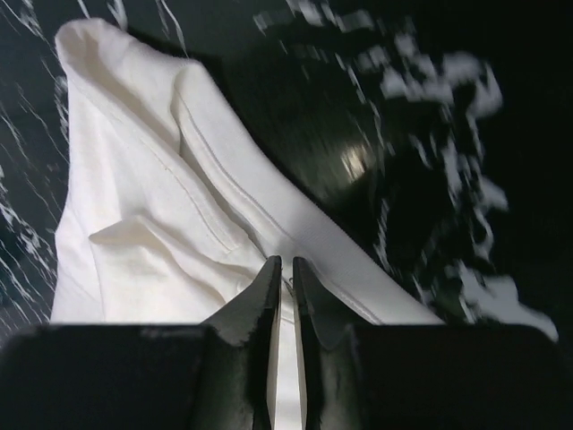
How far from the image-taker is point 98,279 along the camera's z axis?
222mm

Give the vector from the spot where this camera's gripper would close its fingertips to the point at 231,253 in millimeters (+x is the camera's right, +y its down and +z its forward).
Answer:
(-25, -4, 9)

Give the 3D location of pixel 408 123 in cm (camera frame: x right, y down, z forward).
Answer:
(3.6, -2.9, 10.5)

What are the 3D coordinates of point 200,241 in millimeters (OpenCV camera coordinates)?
(-42, 11, 165)

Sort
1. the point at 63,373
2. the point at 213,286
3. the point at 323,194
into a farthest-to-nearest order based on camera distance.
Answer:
the point at 213,286 → the point at 323,194 → the point at 63,373

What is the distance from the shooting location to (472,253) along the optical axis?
0.112 m

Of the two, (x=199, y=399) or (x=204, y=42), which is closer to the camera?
(x=199, y=399)

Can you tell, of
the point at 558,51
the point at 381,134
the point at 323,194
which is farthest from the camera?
the point at 323,194

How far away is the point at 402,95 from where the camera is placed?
103mm

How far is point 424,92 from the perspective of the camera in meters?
0.099

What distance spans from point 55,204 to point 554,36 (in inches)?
11.09

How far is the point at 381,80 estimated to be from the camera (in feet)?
0.340

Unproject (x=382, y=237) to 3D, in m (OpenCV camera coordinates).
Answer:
(0.033, 0.007, 0.126)

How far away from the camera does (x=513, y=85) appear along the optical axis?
0.088 meters

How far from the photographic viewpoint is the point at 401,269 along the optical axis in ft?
0.420

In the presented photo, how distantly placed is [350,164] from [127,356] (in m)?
0.100

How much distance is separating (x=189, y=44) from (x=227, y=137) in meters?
0.037

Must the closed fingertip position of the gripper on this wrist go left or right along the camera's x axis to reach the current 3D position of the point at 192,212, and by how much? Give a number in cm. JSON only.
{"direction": "left", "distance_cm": 4.3}

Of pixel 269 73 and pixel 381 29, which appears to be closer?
pixel 381 29

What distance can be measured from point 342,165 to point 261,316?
6.1cm

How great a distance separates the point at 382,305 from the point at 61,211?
0.229 metres

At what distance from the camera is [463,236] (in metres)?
0.111

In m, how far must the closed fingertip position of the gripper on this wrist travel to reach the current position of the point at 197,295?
0.061

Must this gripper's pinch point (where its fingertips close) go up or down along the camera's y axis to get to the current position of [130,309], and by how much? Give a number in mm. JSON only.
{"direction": "down", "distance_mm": 37}

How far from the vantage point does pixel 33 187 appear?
251mm

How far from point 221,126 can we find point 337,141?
4.8 cm
